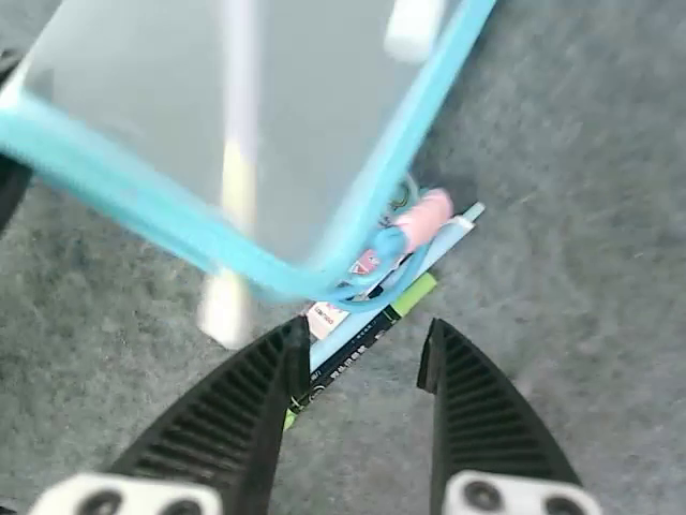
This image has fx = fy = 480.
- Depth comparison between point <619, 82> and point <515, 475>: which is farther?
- For point <619, 82> versus point <515, 475>, the deeper object is point <619, 82>.
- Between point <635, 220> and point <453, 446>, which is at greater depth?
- Out of point <635, 220> and point <453, 446>, the one further from the camera is point <635, 220>.
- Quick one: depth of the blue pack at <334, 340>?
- The blue pack at <334, 340> is at a depth of 24.2 cm.
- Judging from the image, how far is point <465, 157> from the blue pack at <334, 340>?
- The blue pack at <334, 340> lies at a distance from point <465, 157> of about 11.1 cm.
